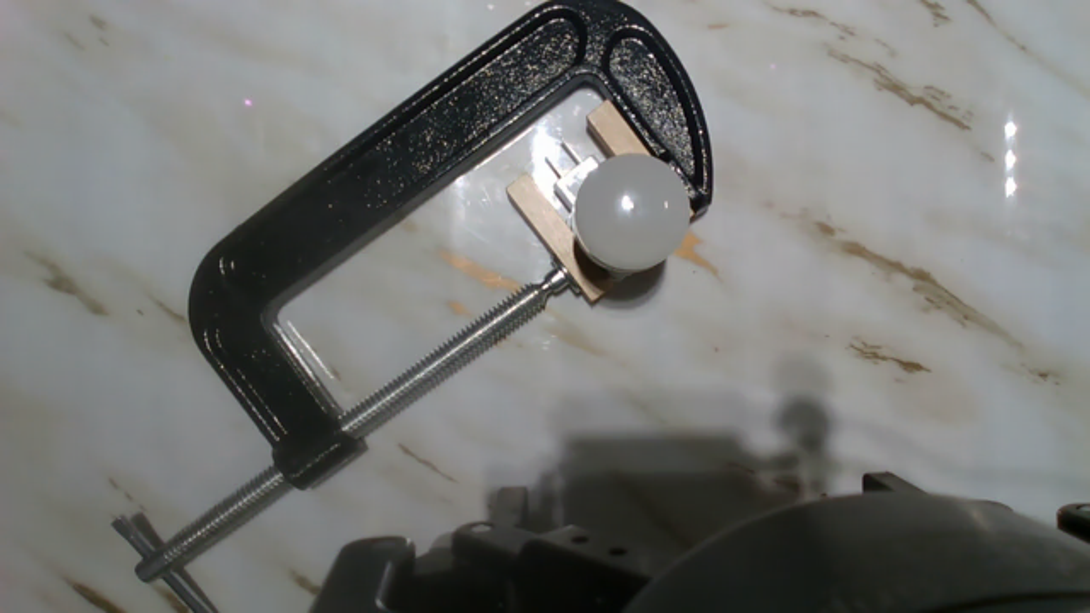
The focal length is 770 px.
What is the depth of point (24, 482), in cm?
42.5
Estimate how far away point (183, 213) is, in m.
0.42
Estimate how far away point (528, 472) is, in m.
0.43
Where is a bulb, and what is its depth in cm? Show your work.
Location: (631, 218)
Endpoints: (631, 155), (631, 271)
Apparent size = 271 - 155 = 116 px
Real size ≈ 4.7 cm
Depth = focal length × real size / apparent size = 770 × 4.7 / 116 = 31.2 cm
